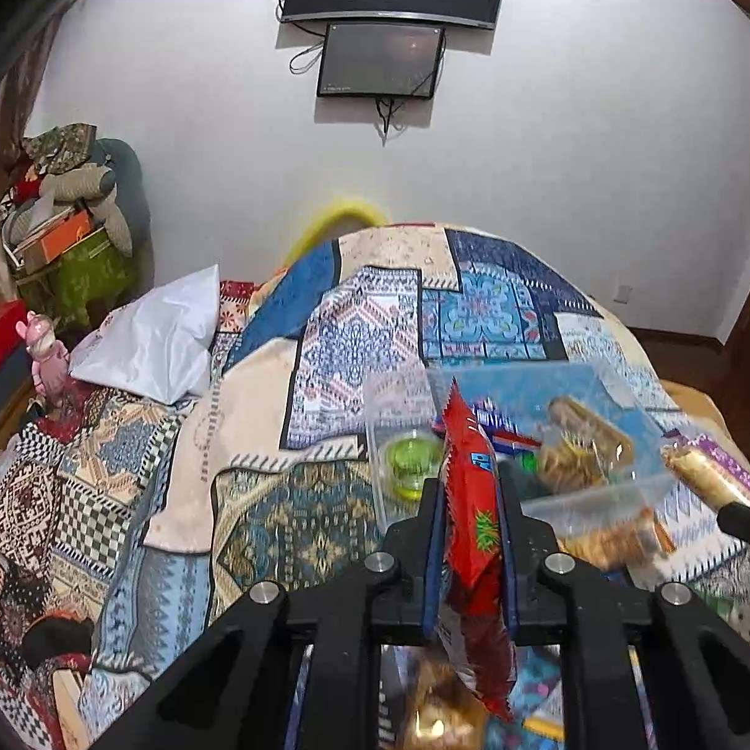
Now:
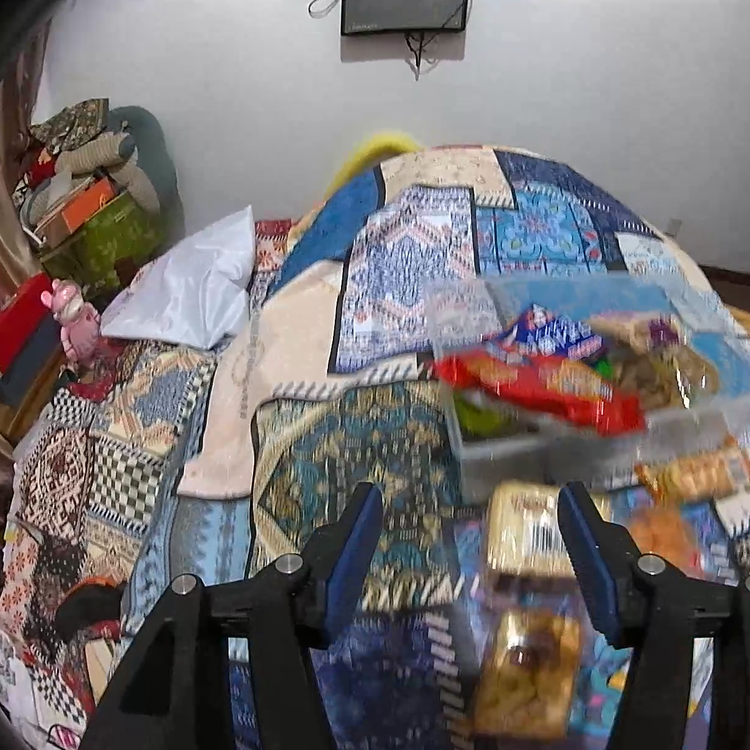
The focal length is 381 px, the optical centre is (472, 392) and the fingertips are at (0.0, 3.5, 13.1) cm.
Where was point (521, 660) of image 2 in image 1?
[438, 702]
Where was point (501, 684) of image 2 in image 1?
[422, 721]
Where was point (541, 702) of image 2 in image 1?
[457, 738]
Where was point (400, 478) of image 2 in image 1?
[340, 546]
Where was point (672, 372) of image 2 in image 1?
[591, 454]
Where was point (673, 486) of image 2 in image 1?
[584, 556]
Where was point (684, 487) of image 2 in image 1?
[593, 558]
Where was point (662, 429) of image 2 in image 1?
[578, 505]
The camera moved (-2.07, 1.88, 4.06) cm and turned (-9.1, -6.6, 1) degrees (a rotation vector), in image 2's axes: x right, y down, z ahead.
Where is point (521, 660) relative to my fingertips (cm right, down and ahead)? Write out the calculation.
Same point in image 1: (438, 702)
Lens distortion: too large to triangulate
Estimated depth ≈ 15.5 cm
Right of the camera ≈ 2.4 cm
Down from the camera ≈ 13.4 cm
From the fingertips = (right, down, depth) − fingertips = (2.4, 13.4, 15.5) − (0.0, 3.5, 13.1) = (2.4, 9.9, 2.4) cm
Between the fingers? no
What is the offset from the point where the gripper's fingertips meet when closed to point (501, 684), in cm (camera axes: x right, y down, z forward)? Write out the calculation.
Same point in image 1: (422, 721)
Lens distortion: too large to triangulate
Estimated depth ≈ 14.7 cm
Right of the camera ≈ 1.4 cm
Down from the camera ≈ 14.5 cm
From the fingertips = (right, down, depth) − fingertips = (1.4, 14.5, 14.7) − (0.0, 3.5, 13.1) = (1.4, 11.0, 1.6) cm
Between the fingers? no
